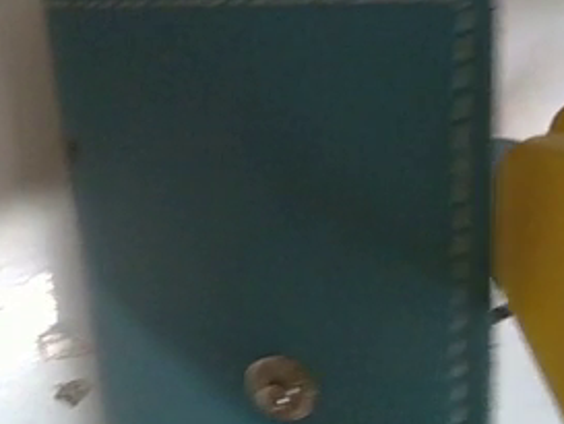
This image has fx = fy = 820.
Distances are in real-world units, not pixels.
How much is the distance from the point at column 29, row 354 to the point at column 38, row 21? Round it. I'd say 2 in.
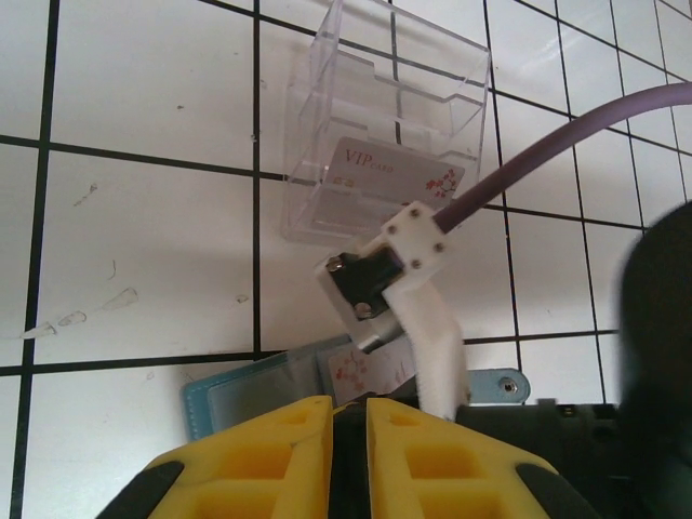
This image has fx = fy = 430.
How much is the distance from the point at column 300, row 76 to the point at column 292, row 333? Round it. I'd say 6 in.
